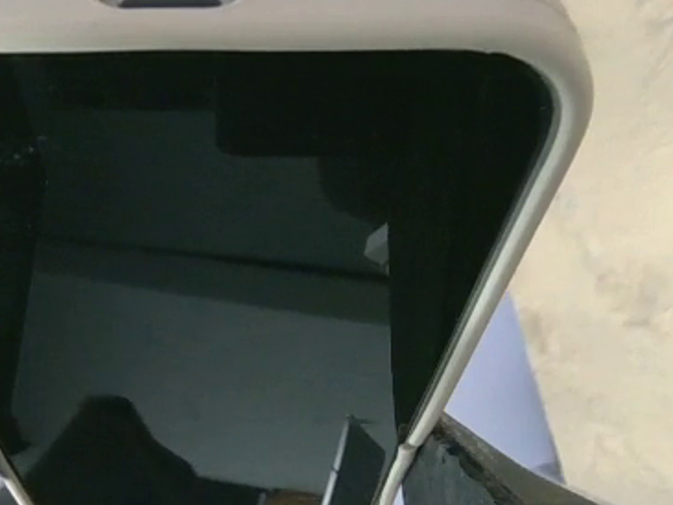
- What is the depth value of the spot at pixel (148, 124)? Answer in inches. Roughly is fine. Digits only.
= 3
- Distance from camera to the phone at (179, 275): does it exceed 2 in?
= yes
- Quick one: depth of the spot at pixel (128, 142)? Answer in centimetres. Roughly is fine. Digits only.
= 8
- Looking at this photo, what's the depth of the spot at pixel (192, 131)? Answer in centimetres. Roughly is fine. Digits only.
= 8
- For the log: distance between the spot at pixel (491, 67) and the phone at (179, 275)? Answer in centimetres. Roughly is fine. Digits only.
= 4
